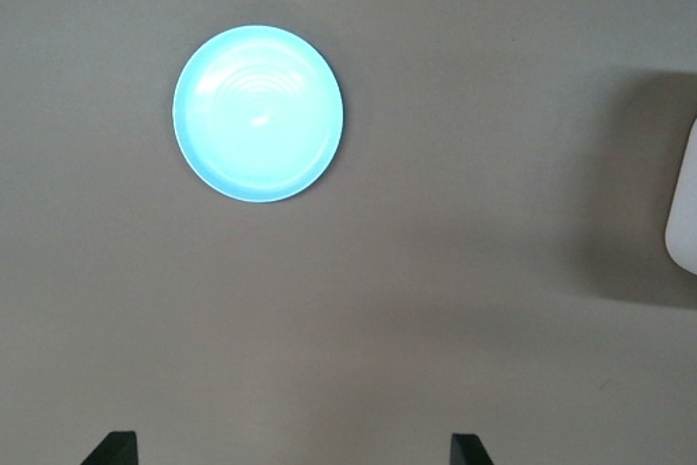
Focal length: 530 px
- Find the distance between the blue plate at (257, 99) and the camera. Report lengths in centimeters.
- It's about 57.8 centimeters away.
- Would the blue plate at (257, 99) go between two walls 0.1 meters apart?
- no
